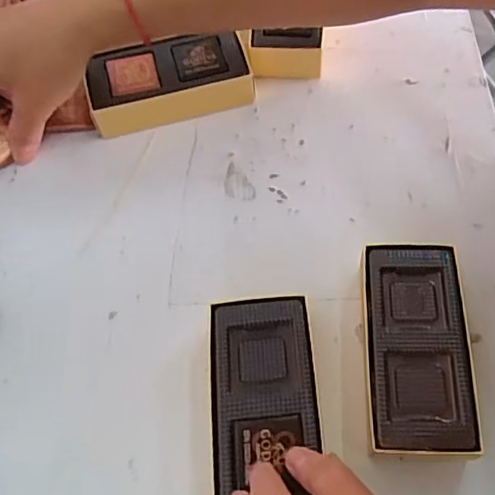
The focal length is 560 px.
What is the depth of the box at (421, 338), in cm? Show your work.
Edge pixels: (413, 245), (427, 455)
True size: about 11.8 cm
Size in pixels = sqrt((427 - 413)^2 + (455 - 245)^2) = 210 px
Distance = focal length * true size / size in pixels = 560 * 11.8 / 210 = 31.5 cm
